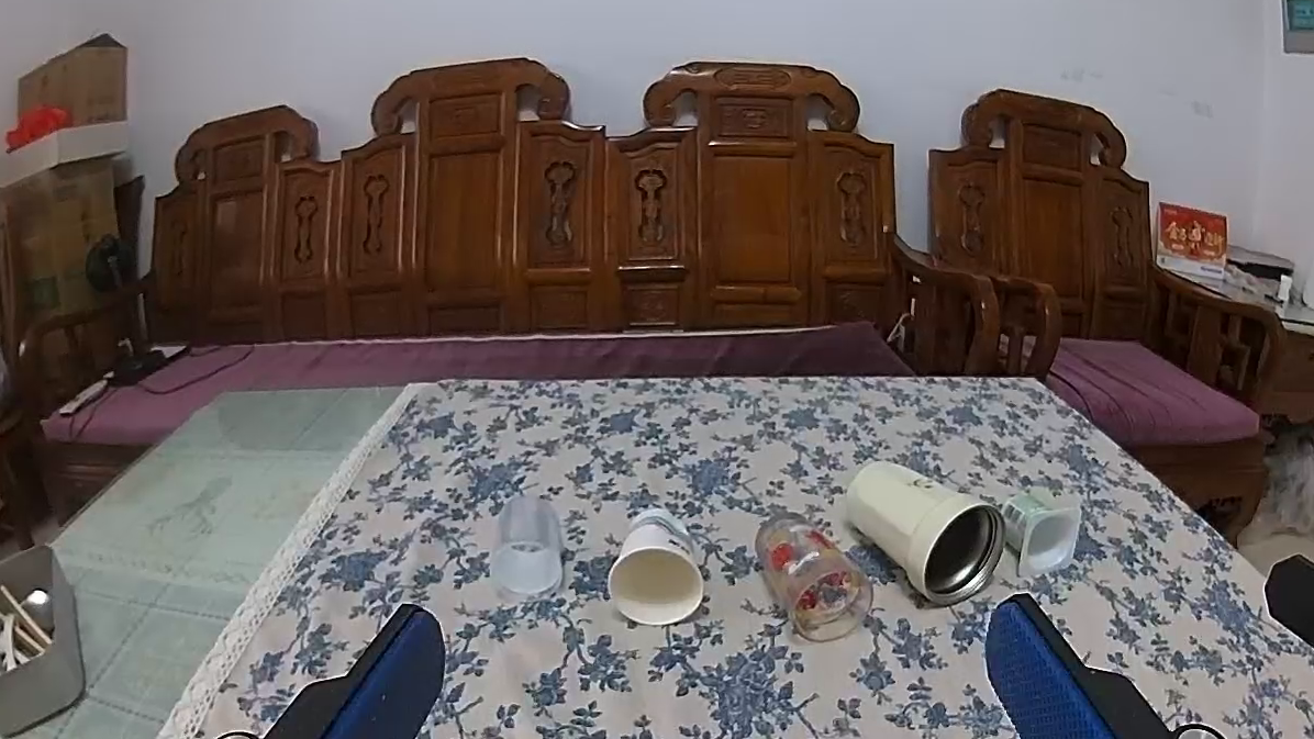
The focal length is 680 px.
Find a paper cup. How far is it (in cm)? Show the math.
Pixel: (654, 579)
Opposite edges: (620, 553), (704, 591)
Apparent size = √((704 - 620)² + (591 - 553)²) = 92 px
Real size ≈ 7.1 cm
Distance = focal length × real size / apparent size = 680 × 7.1 / 92 = 52.5 cm
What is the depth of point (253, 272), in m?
1.514
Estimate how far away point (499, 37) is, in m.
1.438
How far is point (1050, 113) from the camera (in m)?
1.521
